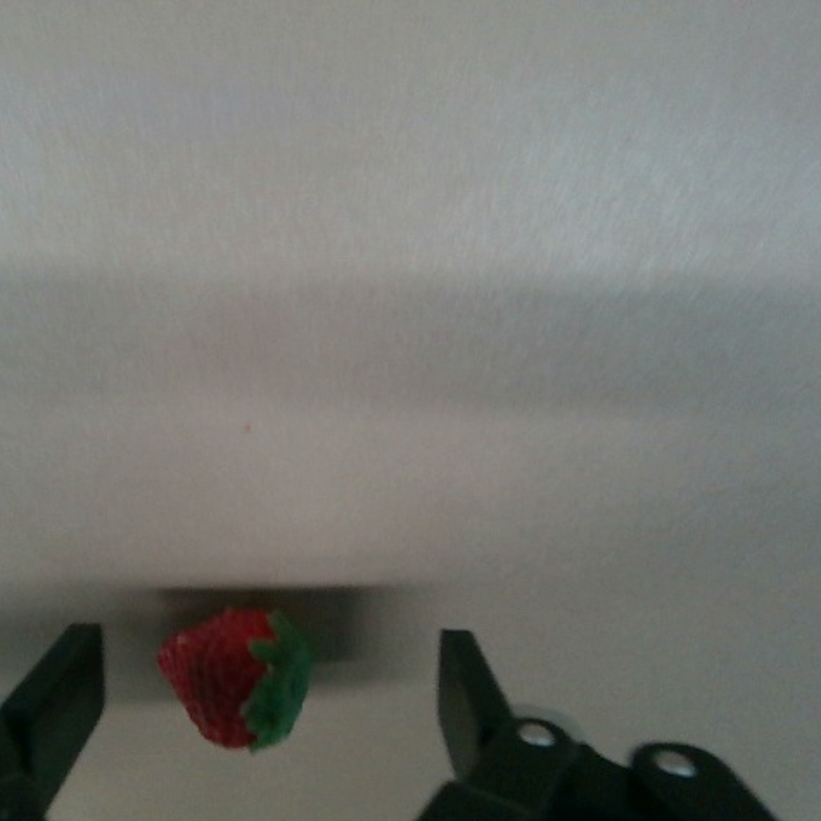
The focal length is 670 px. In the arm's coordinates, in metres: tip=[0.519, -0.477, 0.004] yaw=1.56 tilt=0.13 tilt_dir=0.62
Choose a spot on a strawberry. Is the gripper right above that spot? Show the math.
Strawberry: pixel (235, 669)
Going straight down, the gripper lands at: (271, 675)
Error right in the picture ≈ -0.008 m
Error up in the picture ≈ 0.012 m
Picture right, in the arm's axes = (cos(yaw), sin(yaw)) = (cos(1.56), sin(1.56)) = (0.011, 1.000)
Picture up, in the arm's axes = (-sin(yaw), cos(yaw)) = (-1.000, 0.011)
Move = error right * picture right + error up * picture up = -0.008 * (0.011, 1.000) + 0.012 * (-1.000, 0.011) = (-0.012, -0.008) m
Goal = tip + move = (0.519, -0.477) + (-0.012, -0.008) = (0.507, -0.485) m
Distance to move = sqrt((-0.012)^2 + (-0.008)^2) = 0.014 m
Lined up (within 0.02 m)? 0.014 < 0.02, so yes
